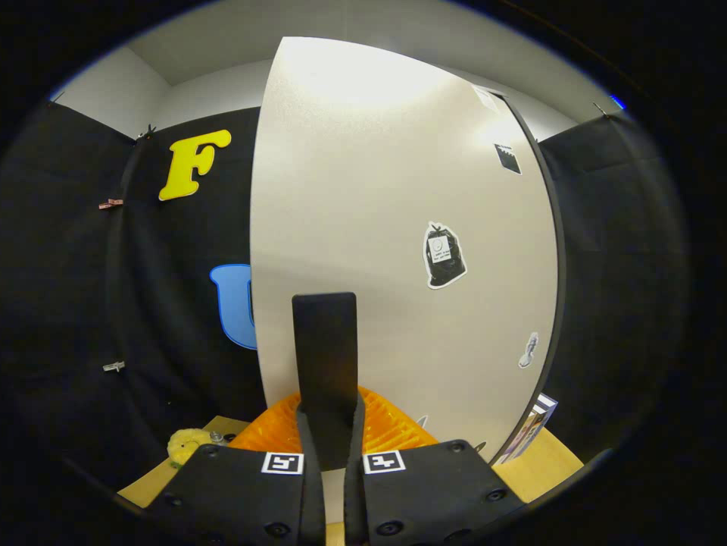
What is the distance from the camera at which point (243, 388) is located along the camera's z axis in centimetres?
64.4

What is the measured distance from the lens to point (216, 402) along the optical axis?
62.2cm

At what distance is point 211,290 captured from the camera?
2.125 feet

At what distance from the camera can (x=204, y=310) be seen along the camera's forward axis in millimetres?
639

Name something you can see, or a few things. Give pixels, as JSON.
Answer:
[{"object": "small dark sticker", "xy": [508, 158]}, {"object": "black sticker", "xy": [444, 255]}, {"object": "shoe cabinet door", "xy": [389, 227]}, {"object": "wooden tabletop", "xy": [544, 464]}, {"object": "small pale sticker", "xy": [528, 350]}]

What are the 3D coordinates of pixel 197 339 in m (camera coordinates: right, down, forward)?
(-0.516, 0.237, 0.625)

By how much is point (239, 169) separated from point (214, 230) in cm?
25.3

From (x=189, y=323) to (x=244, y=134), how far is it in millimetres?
784

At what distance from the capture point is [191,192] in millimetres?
651

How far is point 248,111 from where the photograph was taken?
2.317ft

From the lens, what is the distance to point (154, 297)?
0.60 meters

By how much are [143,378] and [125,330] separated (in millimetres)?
216

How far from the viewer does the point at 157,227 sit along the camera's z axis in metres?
0.62

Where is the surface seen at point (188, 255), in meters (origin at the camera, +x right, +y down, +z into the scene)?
(-0.546, -0.071, 0.639)

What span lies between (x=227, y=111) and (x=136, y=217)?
62.1 cm
